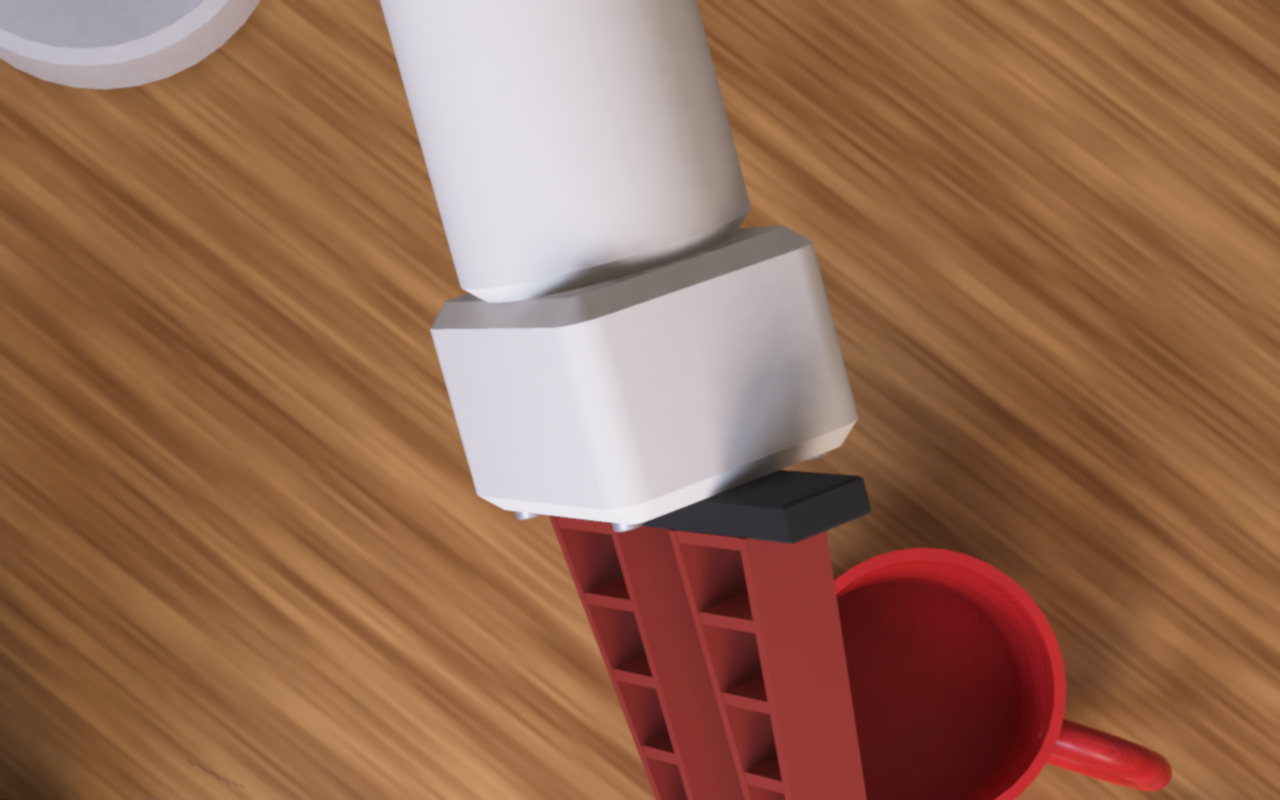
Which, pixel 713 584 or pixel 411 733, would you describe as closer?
pixel 713 584

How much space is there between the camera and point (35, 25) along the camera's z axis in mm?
811

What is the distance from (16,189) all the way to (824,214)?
0.24m

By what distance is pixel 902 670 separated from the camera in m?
0.82

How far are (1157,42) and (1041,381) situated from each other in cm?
10.8

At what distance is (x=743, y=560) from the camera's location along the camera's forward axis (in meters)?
0.43

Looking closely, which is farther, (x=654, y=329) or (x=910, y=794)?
(x=910, y=794)

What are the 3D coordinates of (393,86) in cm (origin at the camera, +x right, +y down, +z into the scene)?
(-7.3, -9.3, 84.5)

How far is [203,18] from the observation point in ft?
2.67

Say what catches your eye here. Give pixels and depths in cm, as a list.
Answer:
- mug (964, 685): 81.7 cm

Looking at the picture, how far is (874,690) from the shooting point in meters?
0.82

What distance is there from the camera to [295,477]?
828mm

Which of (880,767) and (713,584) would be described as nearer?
(713,584)

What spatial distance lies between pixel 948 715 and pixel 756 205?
0.522 feet

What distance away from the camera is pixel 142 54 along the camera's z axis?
81.4 centimetres

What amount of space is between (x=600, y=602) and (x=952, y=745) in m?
0.36

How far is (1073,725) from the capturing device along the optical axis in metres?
0.75

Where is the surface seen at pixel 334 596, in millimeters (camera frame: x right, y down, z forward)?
(-88, 57, 824)
